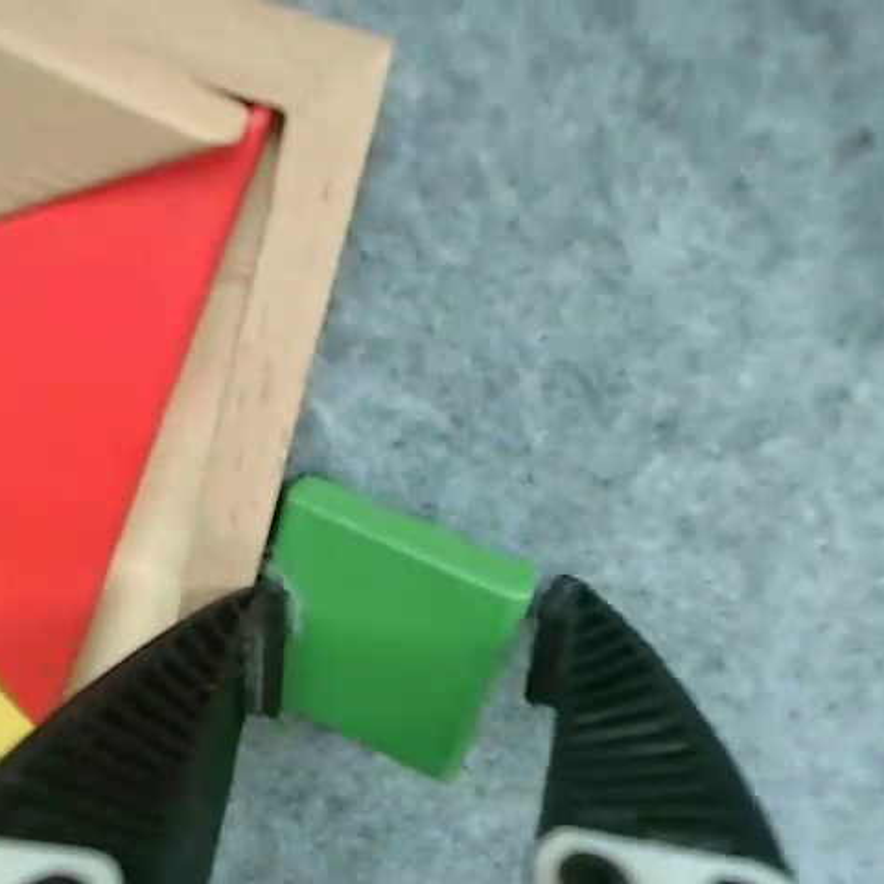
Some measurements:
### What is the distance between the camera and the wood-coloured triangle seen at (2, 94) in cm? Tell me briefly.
Approximately 8.7 centimeters.

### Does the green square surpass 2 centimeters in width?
yes

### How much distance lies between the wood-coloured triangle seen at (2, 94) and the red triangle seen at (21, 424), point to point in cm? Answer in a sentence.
It's about 3.8 centimeters.

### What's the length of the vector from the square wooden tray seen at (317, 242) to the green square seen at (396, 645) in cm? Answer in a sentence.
I get 5.6 centimeters.

